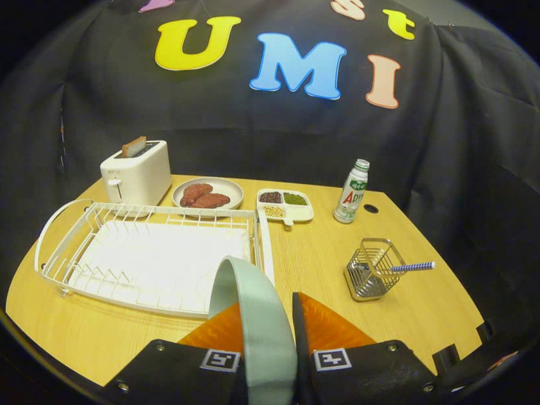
Find the depth of the blue-and-white striped handle at pixel (x=412, y=267).
A: 13.0 centimetres
B: 27.3 centimetres
C: 2.9 centimetres
D: 6.2 centimetres
=> B
Find out if the surface at (x=383, y=67) is farther than 40 centimetres from the camera
A: Yes
B: No
=> A
Need the camera-distance difference: the white bottle at pixel (x=352, y=192) minus the white toaster at pixel (x=137, y=173).
A: 49.7 centimetres
B: 22.9 centimetres
C: 10.6 centimetres
D: 107.9 centimetres
=> C
